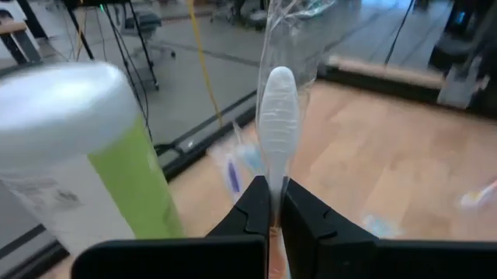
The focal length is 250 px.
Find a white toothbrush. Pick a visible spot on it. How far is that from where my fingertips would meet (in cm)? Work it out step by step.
Where the fingertips would meet: at (273, 185), depth ≈ 11.0 cm
White toothbrush: at (278, 127), depth ≈ 9.7 cm
Forward = object depth − fingertip depth = 9.7 − 11.0 = -1.3 cm
Right of the fingertips ≈ 0.1 cm
Down from the fingertips ≈ -2.5 cm
Total distance = √(forward² + right² + down²) = √((-1.3)² + 0.1² + (-2.5)²) = 2.8 cm
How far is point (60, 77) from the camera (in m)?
0.189
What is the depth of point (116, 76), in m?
0.189
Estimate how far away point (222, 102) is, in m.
2.435
